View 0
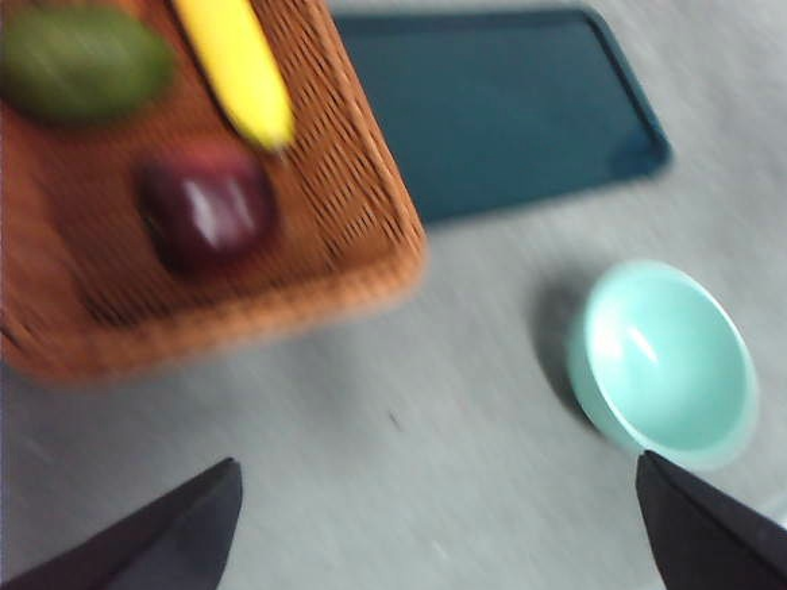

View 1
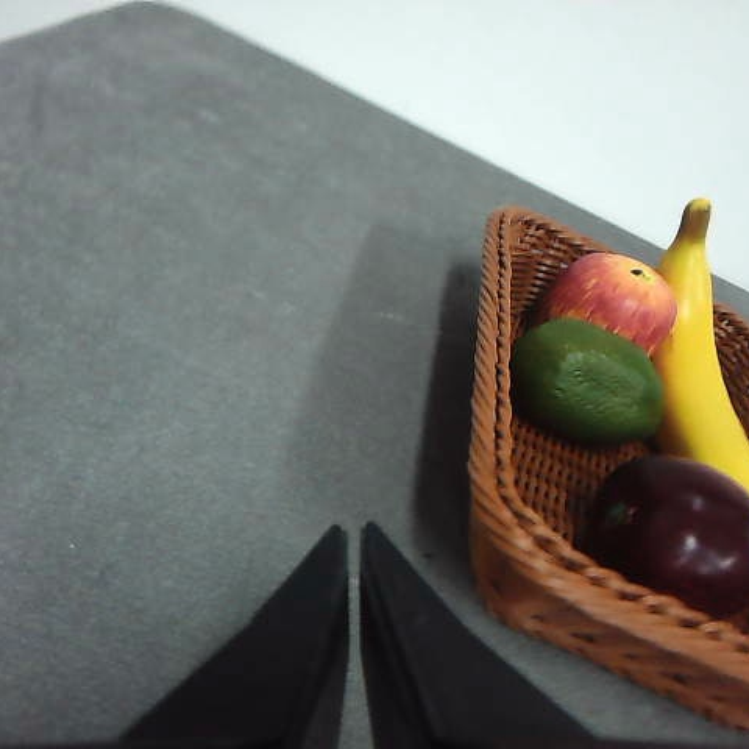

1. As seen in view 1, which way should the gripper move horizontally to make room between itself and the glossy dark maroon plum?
left
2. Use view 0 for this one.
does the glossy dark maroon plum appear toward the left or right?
left
